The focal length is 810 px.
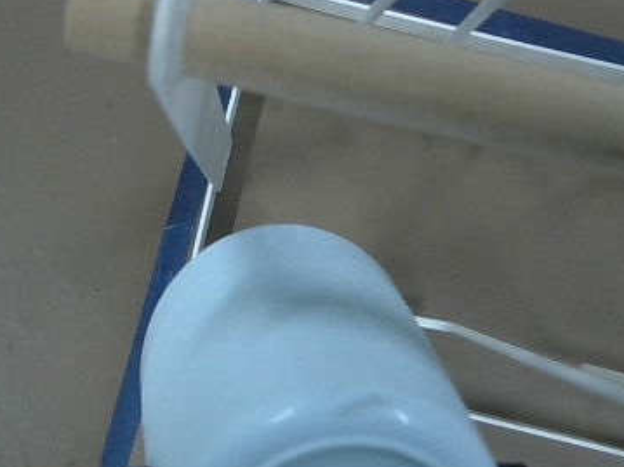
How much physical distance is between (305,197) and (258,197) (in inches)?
0.66

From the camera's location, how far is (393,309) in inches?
6.76

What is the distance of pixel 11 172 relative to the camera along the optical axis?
0.932ft

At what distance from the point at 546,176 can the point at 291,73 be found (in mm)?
199

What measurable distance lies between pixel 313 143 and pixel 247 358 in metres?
0.153

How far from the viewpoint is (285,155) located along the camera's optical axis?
0.289m

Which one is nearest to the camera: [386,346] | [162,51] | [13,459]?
[162,51]

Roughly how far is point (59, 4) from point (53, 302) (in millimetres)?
109

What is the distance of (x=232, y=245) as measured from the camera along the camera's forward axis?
0.198 metres

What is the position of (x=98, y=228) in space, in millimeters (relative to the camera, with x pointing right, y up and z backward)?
(-76, 2, -284)

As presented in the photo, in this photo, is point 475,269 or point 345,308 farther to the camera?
point 475,269

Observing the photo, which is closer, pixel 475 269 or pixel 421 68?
pixel 421 68

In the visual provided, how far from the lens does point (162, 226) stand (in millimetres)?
285

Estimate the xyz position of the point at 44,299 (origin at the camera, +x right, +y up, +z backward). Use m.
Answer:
(-0.095, -0.023, -0.282)

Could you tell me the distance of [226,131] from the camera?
0.263 m

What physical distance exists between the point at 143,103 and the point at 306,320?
161 mm

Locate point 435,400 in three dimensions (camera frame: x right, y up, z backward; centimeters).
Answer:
(2.0, -2.7, -13.5)

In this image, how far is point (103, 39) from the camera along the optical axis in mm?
115

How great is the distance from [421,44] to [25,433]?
0.732 ft

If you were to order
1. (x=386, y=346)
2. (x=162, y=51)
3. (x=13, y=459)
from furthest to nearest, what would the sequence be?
1. (x=13, y=459)
2. (x=386, y=346)
3. (x=162, y=51)

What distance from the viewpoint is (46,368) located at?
28.1cm

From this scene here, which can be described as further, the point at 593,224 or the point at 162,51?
the point at 593,224

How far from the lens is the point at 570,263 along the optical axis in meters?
0.292
